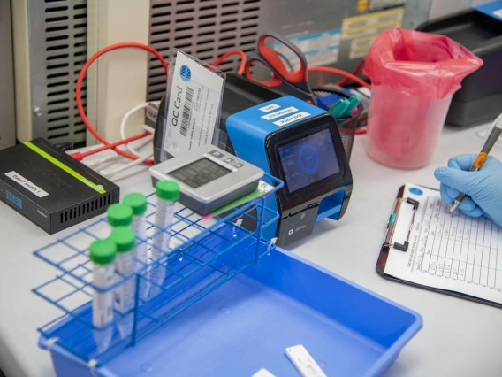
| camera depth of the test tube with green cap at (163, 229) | 3.4 ft. |
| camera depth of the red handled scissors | 4.5 ft. |
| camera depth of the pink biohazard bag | 4.5 ft. |
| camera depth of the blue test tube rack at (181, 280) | 3.5 ft. |
